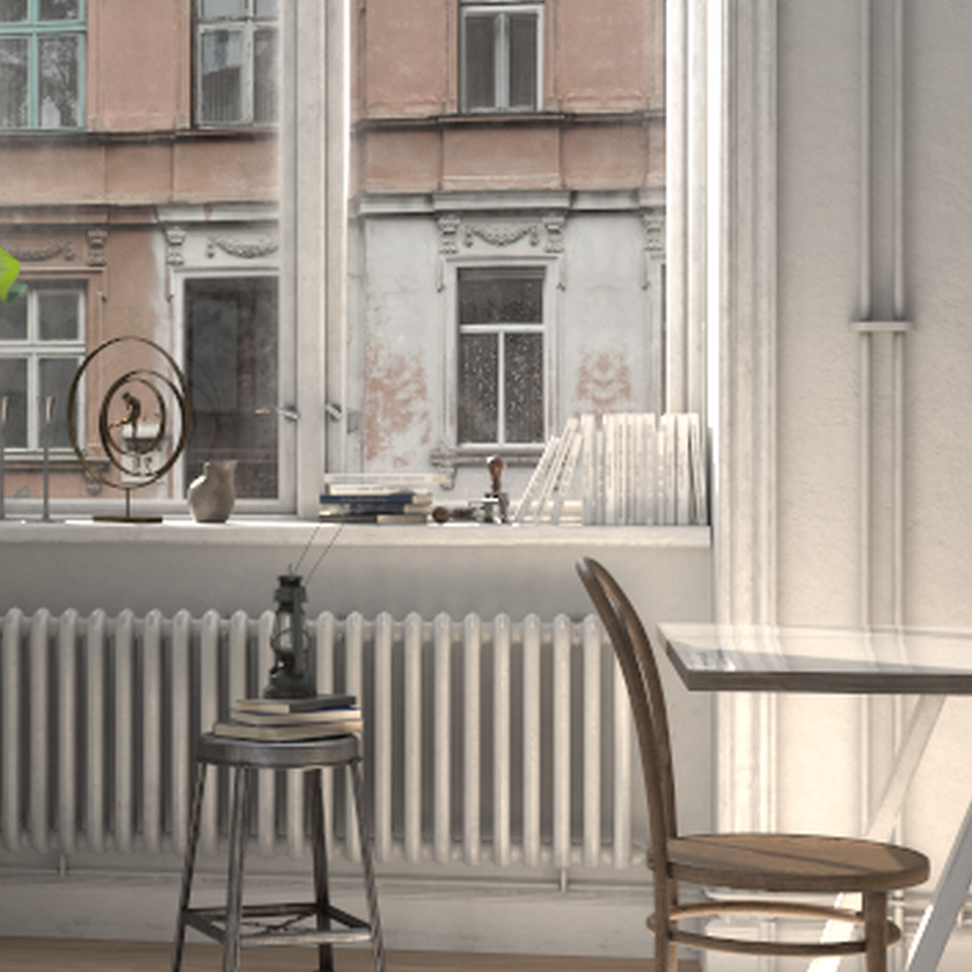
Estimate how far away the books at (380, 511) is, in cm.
550.9
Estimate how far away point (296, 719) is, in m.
4.98
